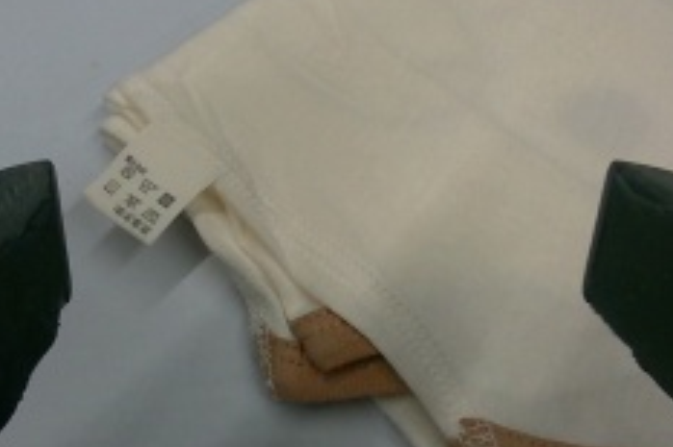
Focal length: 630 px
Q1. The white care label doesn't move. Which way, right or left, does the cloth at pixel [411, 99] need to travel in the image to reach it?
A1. left

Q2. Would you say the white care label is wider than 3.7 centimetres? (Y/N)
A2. N.

